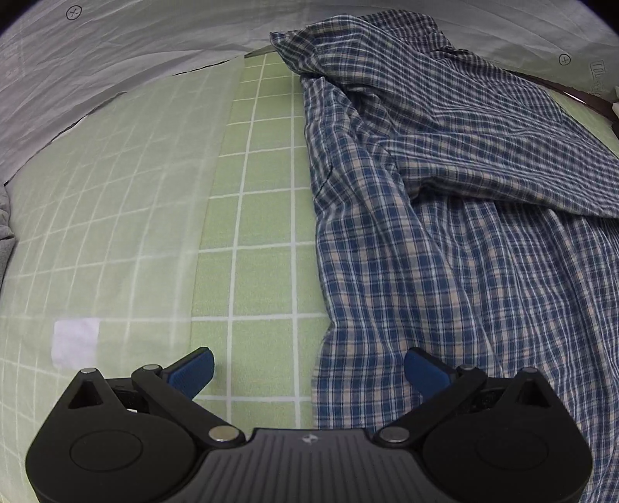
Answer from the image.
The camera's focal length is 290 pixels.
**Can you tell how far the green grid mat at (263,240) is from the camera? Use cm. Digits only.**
18.2

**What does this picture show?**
A black gripper with blue pads is over a blue-and-white checked cloth garment lying on a pale green surface with white grid lines, partly covered by a translucent sheet.

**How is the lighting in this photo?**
Soft and fairly even.

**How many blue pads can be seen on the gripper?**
There are two blue pads on the gripper.

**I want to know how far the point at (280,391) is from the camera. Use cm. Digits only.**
14.6

